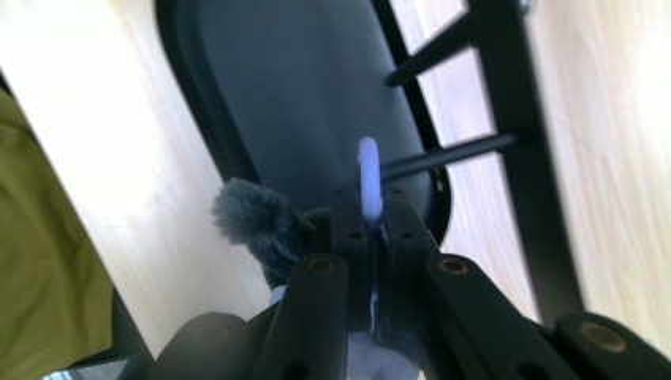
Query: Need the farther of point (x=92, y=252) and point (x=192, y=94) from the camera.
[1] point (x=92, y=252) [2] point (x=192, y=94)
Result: 1
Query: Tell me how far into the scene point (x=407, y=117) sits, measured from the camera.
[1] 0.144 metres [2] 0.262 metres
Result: 2
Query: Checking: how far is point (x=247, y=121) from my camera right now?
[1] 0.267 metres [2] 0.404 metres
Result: 1
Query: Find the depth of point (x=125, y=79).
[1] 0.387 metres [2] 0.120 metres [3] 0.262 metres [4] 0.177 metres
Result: 3
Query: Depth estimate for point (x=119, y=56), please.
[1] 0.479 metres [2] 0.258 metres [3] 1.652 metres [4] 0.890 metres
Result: 2
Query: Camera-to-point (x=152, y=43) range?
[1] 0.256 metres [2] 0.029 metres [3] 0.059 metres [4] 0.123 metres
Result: 1
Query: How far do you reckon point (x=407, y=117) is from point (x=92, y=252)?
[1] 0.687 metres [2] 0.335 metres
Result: 2
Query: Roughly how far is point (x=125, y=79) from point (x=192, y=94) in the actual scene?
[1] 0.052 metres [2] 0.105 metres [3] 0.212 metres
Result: 1
